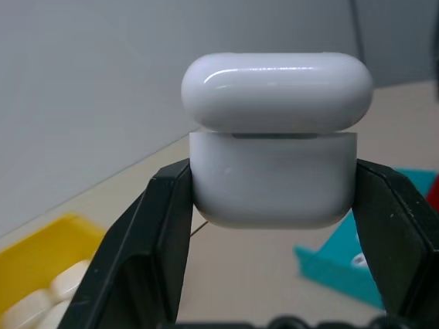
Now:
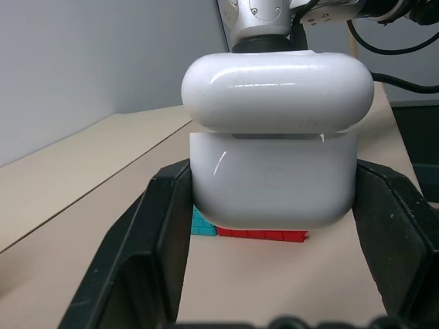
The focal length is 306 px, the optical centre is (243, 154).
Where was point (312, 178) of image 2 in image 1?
moved
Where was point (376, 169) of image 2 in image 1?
on the gripper
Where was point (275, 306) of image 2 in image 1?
out of view
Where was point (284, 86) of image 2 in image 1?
moved
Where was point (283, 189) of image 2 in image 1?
moved
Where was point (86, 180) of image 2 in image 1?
hidden
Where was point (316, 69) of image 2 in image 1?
moved
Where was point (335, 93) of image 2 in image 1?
moved
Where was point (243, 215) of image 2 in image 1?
moved
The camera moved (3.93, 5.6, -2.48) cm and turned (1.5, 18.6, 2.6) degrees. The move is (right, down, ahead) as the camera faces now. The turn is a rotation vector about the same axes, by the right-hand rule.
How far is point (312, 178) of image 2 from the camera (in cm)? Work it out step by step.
Match in image 1: it moved, so can't triangulate
Depth ~ 8.5 cm
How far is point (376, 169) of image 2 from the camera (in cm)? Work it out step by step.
Match in image 1: it moves with the camera, so can't triangulate
Depth ~ 8.3 cm
